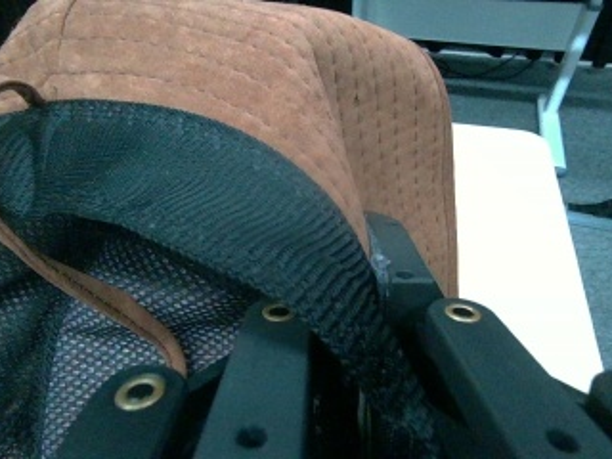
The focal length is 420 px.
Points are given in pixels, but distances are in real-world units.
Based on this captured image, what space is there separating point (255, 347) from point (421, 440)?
29mm

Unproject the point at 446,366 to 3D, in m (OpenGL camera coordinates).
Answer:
(0.022, -0.021, -0.064)

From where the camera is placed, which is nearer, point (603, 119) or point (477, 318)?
point (477, 318)

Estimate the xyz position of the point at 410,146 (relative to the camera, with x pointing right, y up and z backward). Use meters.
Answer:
(0.039, 0.031, -0.154)

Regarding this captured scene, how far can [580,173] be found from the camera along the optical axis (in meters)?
1.311

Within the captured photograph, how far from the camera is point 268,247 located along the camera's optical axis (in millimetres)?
72

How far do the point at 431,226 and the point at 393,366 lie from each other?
99 mm

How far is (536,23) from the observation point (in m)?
1.398

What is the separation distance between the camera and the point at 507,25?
4.703 feet

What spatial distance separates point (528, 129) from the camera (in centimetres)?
150.3

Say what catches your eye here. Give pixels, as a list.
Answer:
- band (312, 238)

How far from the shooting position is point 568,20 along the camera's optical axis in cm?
135.8

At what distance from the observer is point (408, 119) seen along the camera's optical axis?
0.500 feet

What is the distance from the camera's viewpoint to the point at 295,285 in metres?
0.070

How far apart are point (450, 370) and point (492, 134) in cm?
43.1

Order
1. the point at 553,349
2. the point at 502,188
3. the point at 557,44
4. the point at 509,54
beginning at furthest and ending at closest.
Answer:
the point at 509,54 > the point at 557,44 > the point at 502,188 > the point at 553,349

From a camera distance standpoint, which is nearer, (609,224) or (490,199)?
(490,199)

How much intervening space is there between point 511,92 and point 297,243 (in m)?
1.908
